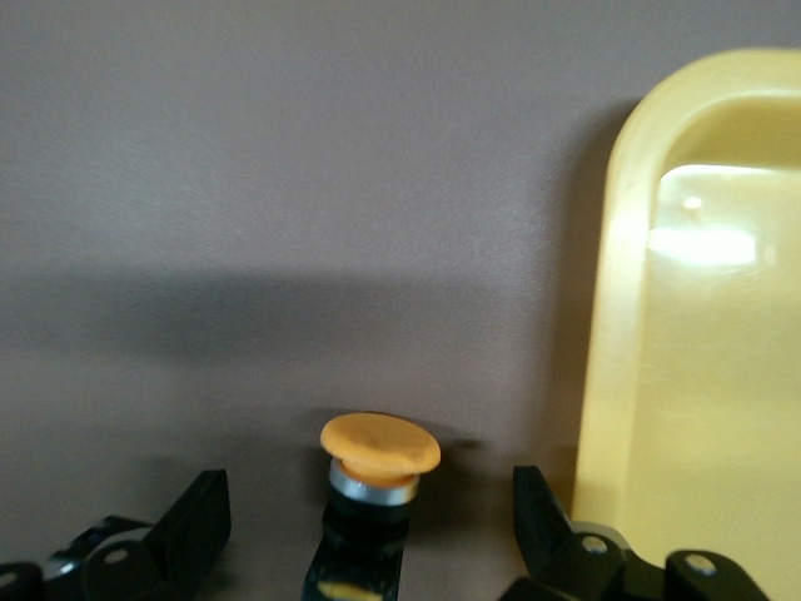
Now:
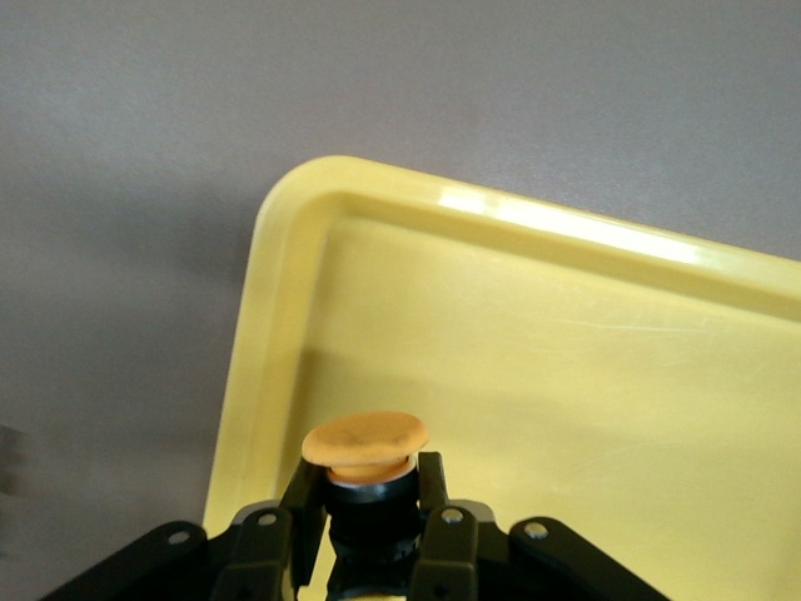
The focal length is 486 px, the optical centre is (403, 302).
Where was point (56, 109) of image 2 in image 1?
[258, 86]
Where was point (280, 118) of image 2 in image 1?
[570, 47]
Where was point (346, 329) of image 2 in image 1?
[695, 326]
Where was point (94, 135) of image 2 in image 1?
[310, 112]
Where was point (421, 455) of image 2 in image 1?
on the gripper
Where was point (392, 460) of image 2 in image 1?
moved
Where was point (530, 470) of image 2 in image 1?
out of view
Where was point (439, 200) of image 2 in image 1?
out of view
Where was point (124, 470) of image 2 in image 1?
hidden
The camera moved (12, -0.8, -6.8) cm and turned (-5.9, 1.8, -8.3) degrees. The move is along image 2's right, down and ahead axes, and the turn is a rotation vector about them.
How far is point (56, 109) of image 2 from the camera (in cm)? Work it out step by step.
Match in image 1: (258, 86)
Lens distortion: small
Corrected for the turn = (258, 86) rotated by (5.9, -1.8, 8.3) degrees = (271, -1)
Parallax in x = 271 - 56 = 215 px
Pixels from centre = 271 - 403 = -132 px
Depth = (focal length * move right - pixels from centre * move ahead) / parallax = (486 * 12 - (-132) * (-6.8)) / 215 = (5832 - 897.6) / 215 = 4934.4 / 215 = 23.0 cm
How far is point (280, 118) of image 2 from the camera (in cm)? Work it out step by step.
Match in image 1: (570, 47)
Lens distortion: small
Corrected for the turn = (570, 47) rotated by (5.9, -1.8, 8.3) degrees = (603, 11)
Parallax in x = 603 - 280 = 323 px
Pixels from centre = 603 - 403 = 200 px
Depth = (focal length * move right - pixels from centre * move ahead) / parallax = (486 * 12 - 200 * (-6.8)) / 323 = (5832 - (-1360)) / 323 = 7192 / 323 = 22.3 cm
